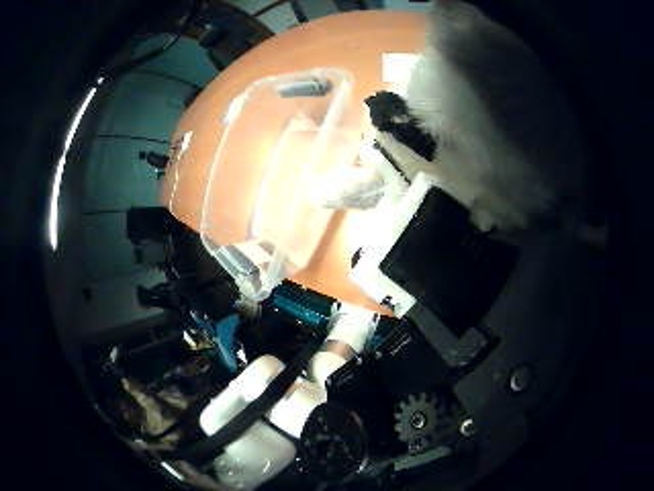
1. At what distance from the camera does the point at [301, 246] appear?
12.3 inches
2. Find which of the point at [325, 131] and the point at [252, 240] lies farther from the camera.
the point at [252, 240]
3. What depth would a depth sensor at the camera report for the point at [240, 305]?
49.3 inches
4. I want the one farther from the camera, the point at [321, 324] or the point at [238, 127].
the point at [321, 324]
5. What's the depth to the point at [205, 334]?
27.3 inches
